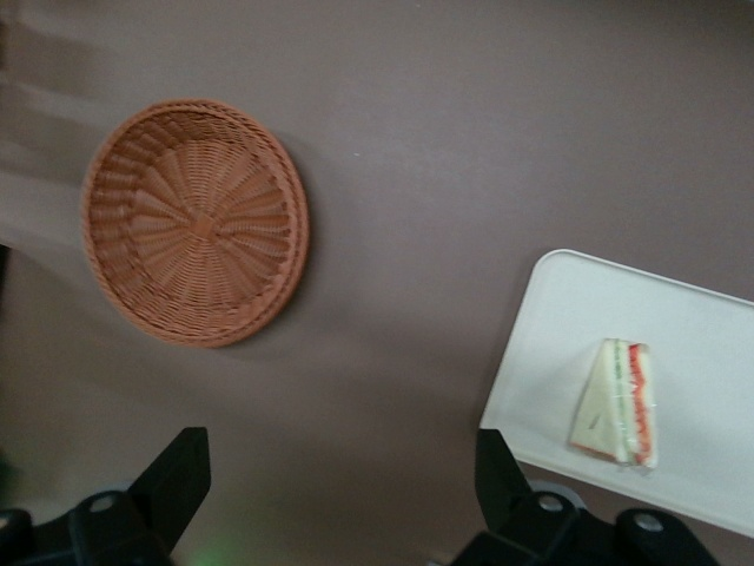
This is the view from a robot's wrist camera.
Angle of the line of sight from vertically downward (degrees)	11
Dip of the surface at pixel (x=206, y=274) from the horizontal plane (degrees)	2
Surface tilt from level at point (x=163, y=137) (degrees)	52
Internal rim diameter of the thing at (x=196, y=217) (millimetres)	274
